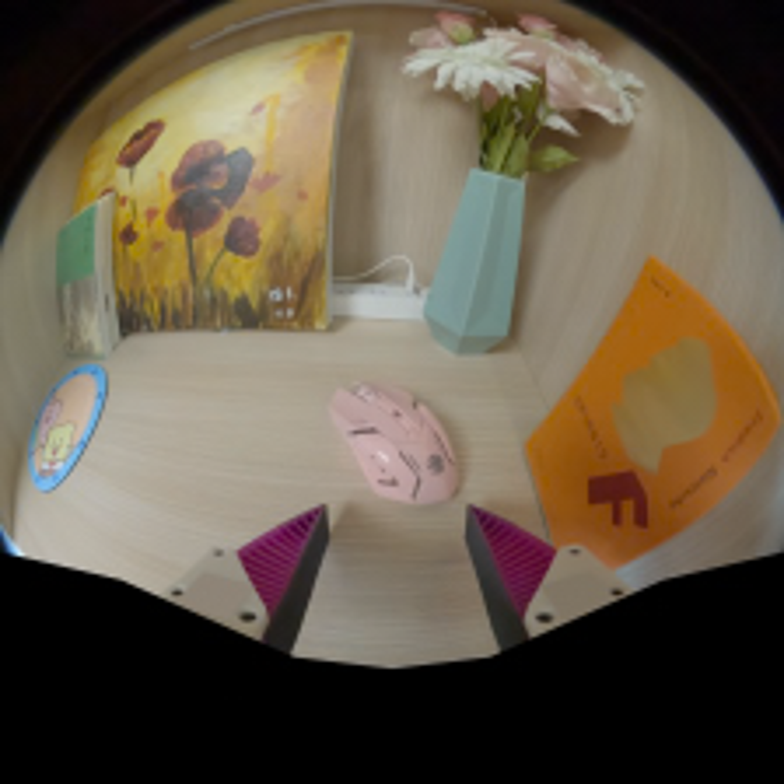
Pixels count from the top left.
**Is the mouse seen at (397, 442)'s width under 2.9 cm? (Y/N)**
N.

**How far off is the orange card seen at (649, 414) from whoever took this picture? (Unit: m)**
0.121 m from the camera.

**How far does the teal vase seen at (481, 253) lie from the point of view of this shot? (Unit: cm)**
Depth: 24.4 cm.

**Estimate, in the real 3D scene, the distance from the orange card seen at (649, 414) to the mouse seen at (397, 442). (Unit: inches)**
The distance is about 6.3 in.

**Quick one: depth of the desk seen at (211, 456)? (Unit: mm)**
That's 215 mm.

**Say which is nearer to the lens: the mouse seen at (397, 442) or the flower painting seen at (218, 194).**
The mouse sits closer.

